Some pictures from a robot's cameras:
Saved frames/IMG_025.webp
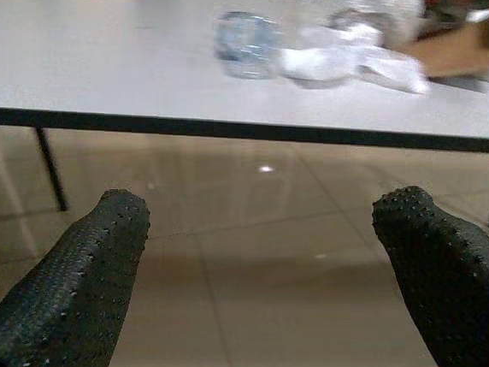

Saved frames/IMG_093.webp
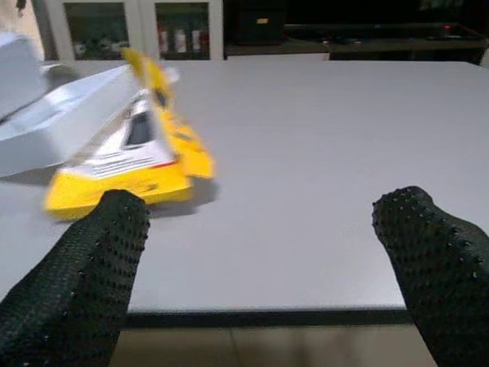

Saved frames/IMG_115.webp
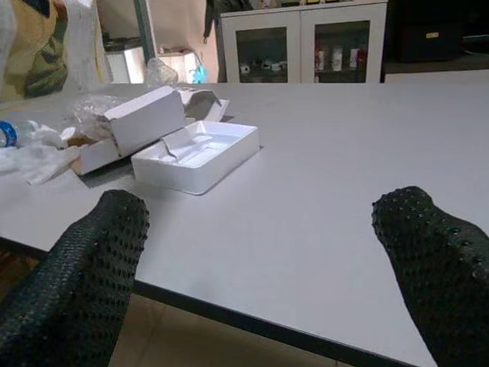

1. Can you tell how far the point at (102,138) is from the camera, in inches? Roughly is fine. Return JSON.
{"answer_in": 19}
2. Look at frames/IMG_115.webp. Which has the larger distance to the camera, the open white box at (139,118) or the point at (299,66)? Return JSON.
{"answer": "point at (299,66)"}
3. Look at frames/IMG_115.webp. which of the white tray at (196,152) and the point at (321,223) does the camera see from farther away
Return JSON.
{"answer": "white tray at (196,152)"}
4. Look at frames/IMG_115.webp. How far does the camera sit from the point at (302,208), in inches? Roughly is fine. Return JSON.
{"answer_in": 12}
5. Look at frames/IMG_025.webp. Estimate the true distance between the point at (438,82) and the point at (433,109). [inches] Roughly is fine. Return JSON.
{"answer_in": 3}
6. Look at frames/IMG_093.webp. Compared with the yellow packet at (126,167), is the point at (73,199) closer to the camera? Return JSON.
{"answer": true}
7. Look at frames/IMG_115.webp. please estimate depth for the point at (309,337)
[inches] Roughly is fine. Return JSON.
{"answer_in": 8}
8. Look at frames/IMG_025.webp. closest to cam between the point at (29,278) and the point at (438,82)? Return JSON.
{"answer": "point at (29,278)"}
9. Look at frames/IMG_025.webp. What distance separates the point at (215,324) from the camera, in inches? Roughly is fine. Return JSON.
{"answer_in": 34}
